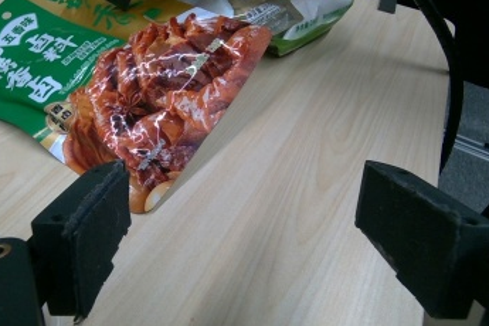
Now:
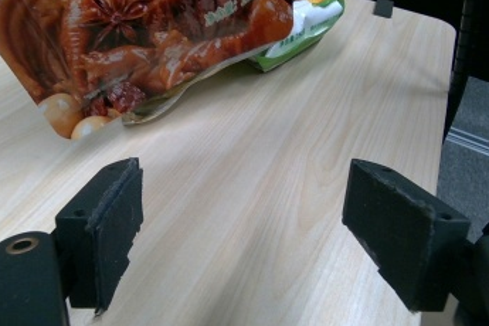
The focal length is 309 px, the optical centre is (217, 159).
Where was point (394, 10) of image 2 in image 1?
[397, 7]
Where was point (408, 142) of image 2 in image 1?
[414, 120]
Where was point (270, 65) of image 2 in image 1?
[285, 49]
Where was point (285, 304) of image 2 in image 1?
[308, 249]
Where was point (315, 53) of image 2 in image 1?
[326, 41]
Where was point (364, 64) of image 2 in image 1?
[371, 53]
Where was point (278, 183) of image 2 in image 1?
[297, 150]
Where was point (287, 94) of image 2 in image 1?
[301, 76]
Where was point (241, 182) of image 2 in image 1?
[263, 148]
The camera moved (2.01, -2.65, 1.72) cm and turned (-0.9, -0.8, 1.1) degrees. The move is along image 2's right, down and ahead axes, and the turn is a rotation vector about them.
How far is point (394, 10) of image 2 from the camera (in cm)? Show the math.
In image 1: (397, 7)
Lens distortion: small
Corrected for the turn = (397, 7) rotated by (0.9, 0.8, -1.1) degrees = (401, -4)
Shift in y = -4 - 10 = -14 px
Pixels from centre = -4 - 159 = -163 px
Depth = (focal length × move down - pixels from centre × move ahead) / shift = (309 × (-2.65) - (-163) × 1.72) / (-14) = (-818.85 - (-280.36)) / (-14) = -538.49 / (-14) = 38.5 cm
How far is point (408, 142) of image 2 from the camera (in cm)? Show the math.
In image 1: (414, 120)
Lens distortion: small
Corrected for the turn = (414, 120) rotated by (0.9, 0.8, -1.1) degrees = (420, 111)
Shift in y = 111 - 142 = -31 px
Pixels from centre = 111 - 159 = -48 px
Depth = (focal length × move down - pixels from centre × move ahead) / shift = (309 × (-2.65) - (-48) × 1.72) / (-31) = (-818.85 - (-82.56)) / (-31) = -736.29 / (-31) = 23.8 cm
